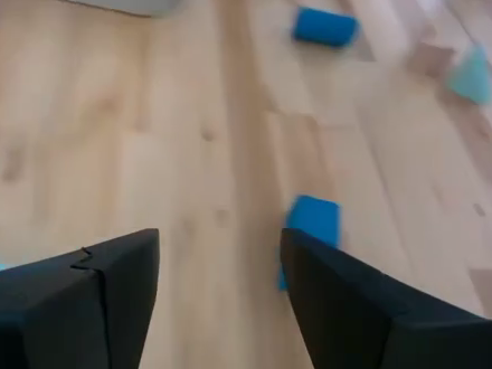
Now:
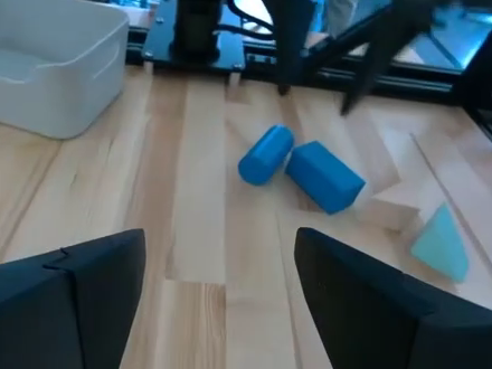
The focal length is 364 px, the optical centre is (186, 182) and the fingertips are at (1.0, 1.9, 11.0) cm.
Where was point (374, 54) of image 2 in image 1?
out of view
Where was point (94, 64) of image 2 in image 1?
out of view
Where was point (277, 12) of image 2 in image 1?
out of view
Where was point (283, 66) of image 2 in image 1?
out of view
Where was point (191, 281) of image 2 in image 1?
[288, 113]
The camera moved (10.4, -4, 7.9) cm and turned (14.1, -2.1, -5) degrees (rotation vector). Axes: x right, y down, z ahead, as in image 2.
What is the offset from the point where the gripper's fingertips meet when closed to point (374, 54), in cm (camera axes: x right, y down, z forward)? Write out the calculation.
Match in image 1: out of view, so can't triangulate
Depth ≈ 22.7 cm
Right of the camera = (x - centre x) * depth / focal length = (374 - 186) * 22.7 / 364 = 11.7 cm
Down from the camera = (y - centre y) * depth / focal length = (54 - 182) * 22.7 / 364 = -8.0 cm
Offset = (right, down, depth) - fingertips = (11.7, -8.0, 22.7) - (1.0, 1.9, 11.0) = (10.7, -9.9, 11.7) cm
Would the fingertips close on that exact spot? no
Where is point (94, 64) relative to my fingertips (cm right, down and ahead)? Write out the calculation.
Match in image 1: out of view, so can't triangulate
Depth ≈ 32.1 cm
Right of the camera = (x - centre x) * depth / focal length = (94 - 186) * 32.1 / 364 = -8.1 cm
Down from the camera = (y - centre y) * depth / focal length = (64 - 182) * 32.1 / 364 = -10.4 cm
Offset = (right, down, depth) - fingertips = (-8.1, -10.4, 32.1) - (1.0, 1.9, 11.0) = (-9.1, -12.3, 21.1) cm
Would the fingertips close on that exact spot? no
